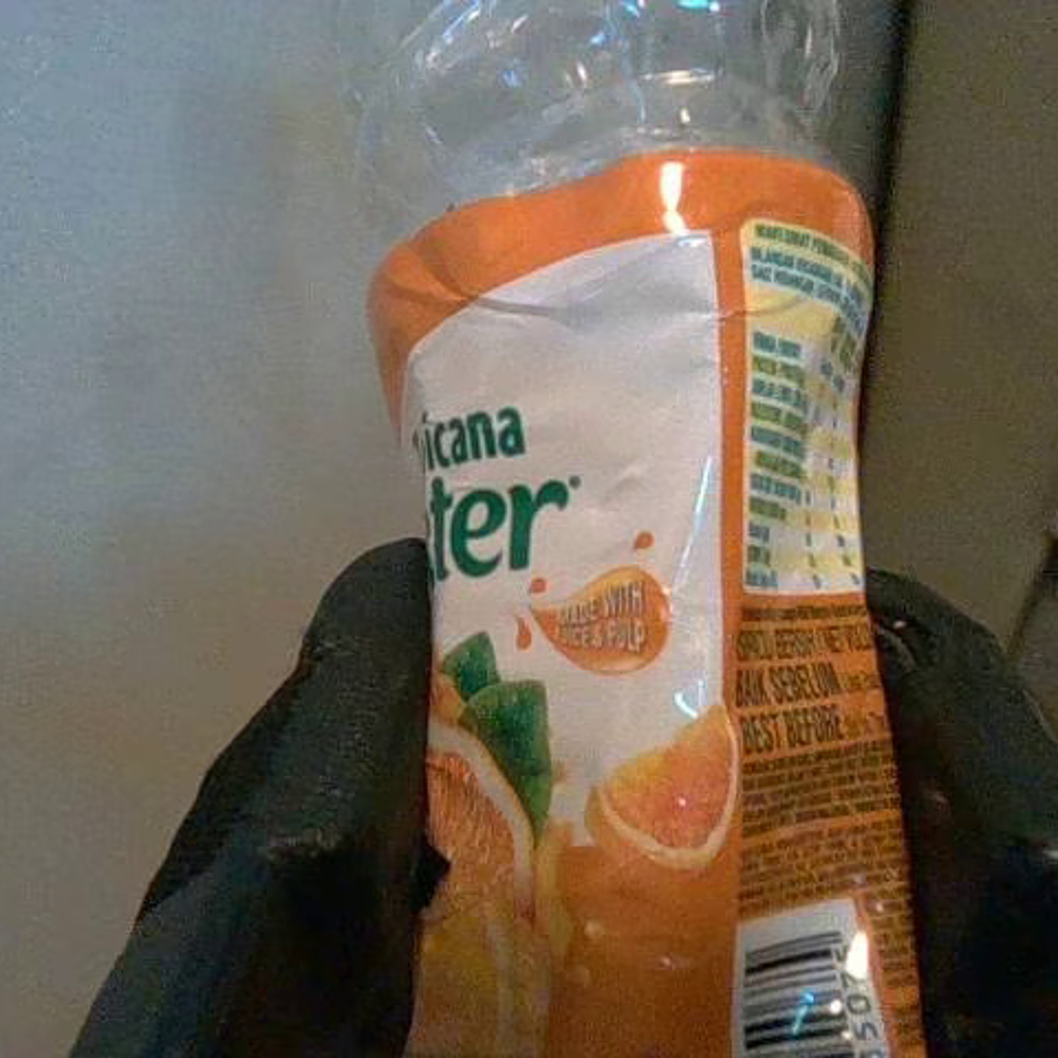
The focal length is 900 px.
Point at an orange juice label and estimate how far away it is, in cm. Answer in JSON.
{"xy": [620, 351], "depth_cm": 7.4}
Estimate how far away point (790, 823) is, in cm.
6.9
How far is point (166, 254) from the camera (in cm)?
19.6
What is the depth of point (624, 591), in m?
0.07
